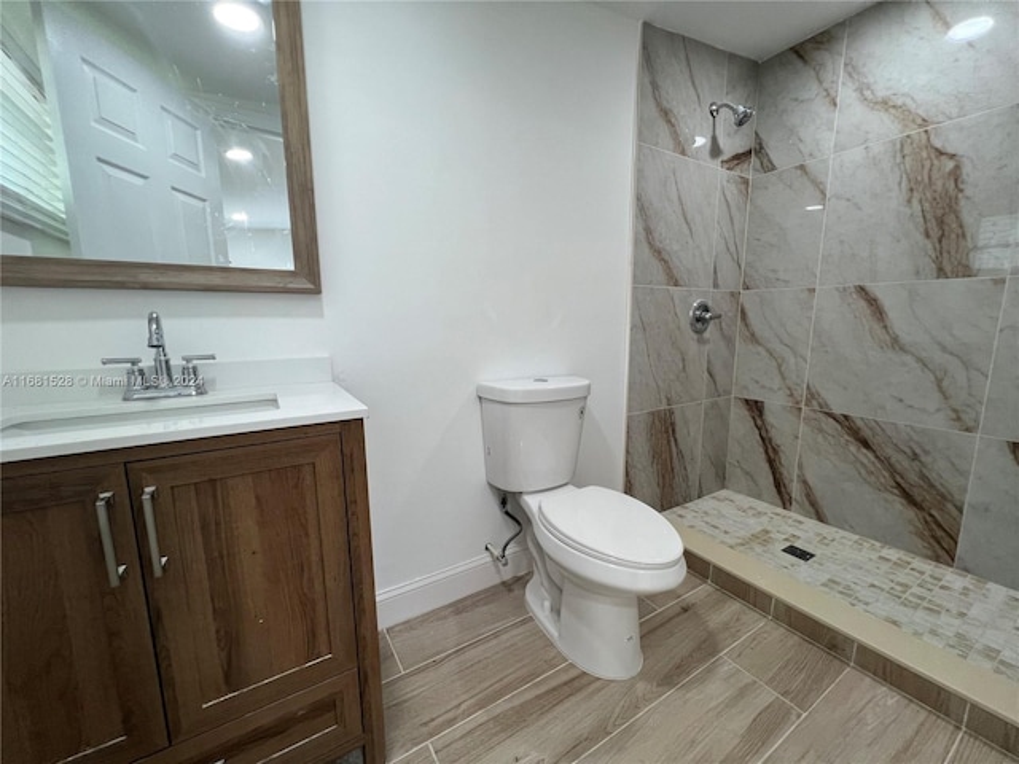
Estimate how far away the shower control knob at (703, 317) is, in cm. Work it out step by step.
Edge pixels: (690, 329), (712, 307)
Real size ≈ 14.4 cm
Size in the image = √((712 - 690)² + (329 - 307)²) = 31 px
Focal length ≈ 400 px
Distance = focal length · real size / size in the image = 400 · 14.4 / 31 = 185.8 cm
